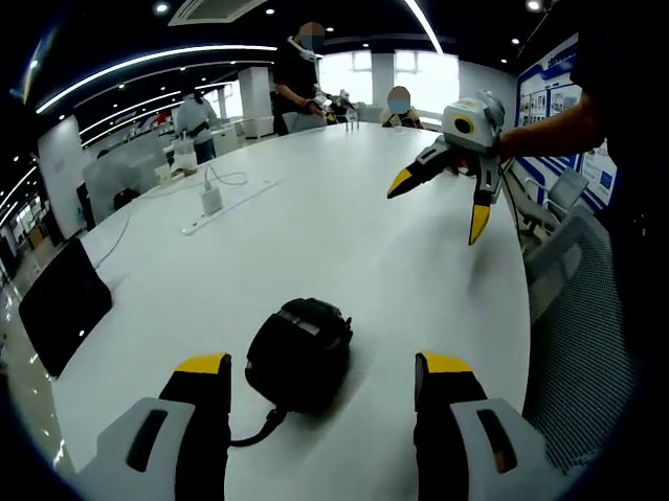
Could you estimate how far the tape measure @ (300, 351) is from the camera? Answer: 4.9 inches
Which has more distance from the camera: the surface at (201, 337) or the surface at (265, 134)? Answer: The surface at (265, 134)
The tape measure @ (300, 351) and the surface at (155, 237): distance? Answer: 19.4 inches
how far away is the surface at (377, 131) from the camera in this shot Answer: 53.8 inches
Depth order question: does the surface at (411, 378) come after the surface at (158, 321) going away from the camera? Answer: No
